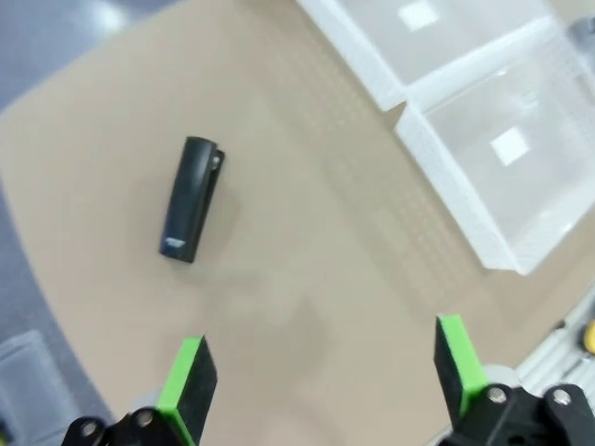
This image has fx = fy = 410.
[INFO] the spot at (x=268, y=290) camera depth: 16 inches
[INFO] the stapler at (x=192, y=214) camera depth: 14 inches
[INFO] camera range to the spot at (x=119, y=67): 17 inches
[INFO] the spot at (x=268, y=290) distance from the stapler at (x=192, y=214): 4 inches
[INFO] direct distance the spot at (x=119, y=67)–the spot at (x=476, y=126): 17 inches
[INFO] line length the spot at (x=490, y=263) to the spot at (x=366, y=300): 6 inches
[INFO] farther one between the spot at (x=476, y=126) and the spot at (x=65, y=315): the spot at (x=476, y=126)
